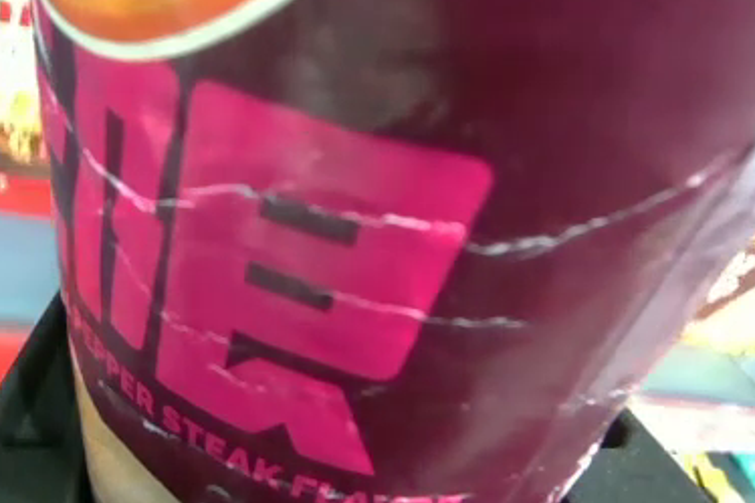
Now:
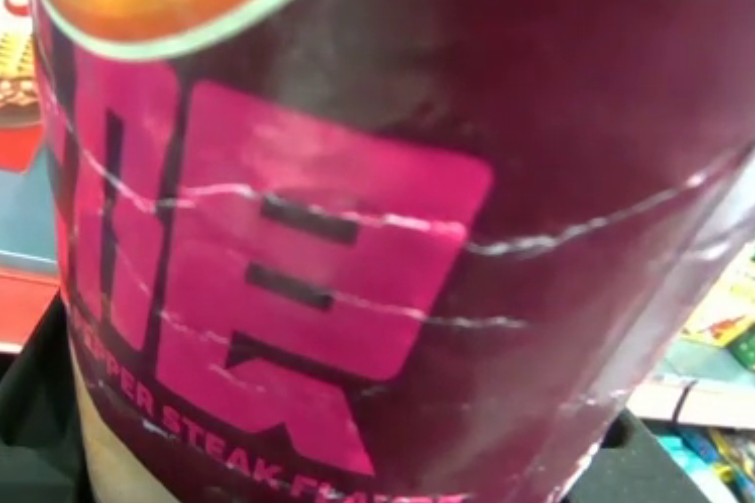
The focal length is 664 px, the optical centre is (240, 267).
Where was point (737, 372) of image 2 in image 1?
out of view
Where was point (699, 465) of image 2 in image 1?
out of view
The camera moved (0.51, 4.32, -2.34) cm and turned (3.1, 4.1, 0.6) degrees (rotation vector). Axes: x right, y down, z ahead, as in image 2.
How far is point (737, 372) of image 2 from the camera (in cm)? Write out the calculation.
In image 1: out of view, so can't triangulate
Depth by eye ≈ 68.6 cm
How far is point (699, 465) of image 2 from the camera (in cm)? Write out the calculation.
In image 1: out of view, so can't triangulate
Depth by eye ≈ 118.6 cm
